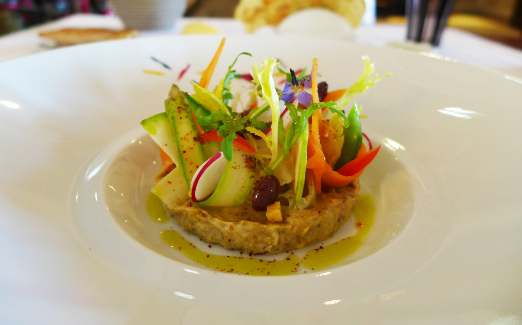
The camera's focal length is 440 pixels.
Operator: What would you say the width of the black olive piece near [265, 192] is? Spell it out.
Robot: one centimetre
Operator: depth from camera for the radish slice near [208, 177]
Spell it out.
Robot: eighteen centimetres
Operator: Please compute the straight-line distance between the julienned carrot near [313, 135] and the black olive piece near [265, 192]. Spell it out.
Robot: three centimetres
